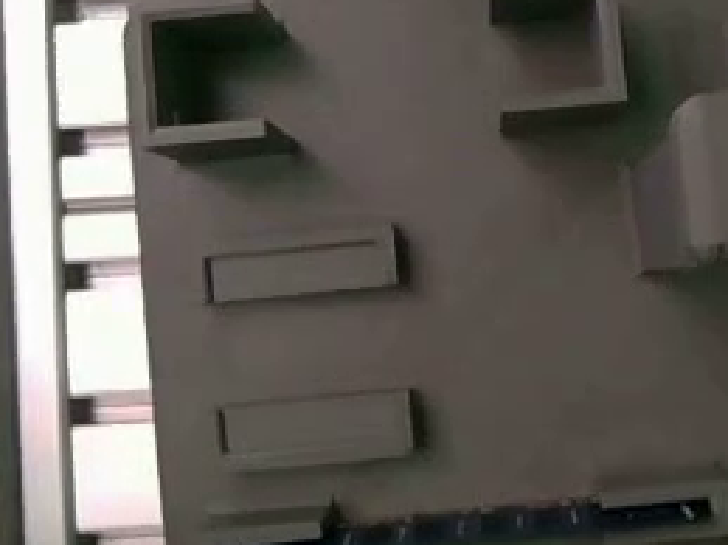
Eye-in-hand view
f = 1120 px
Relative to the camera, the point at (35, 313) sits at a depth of 14 inches.
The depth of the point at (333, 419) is 12 inches.
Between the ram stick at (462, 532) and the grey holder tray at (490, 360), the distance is 2 inches.
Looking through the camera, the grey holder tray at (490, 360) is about 13 inches away.
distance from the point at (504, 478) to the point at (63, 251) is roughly 6 inches
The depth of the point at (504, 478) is 13 inches.
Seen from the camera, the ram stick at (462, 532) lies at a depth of 12 inches.
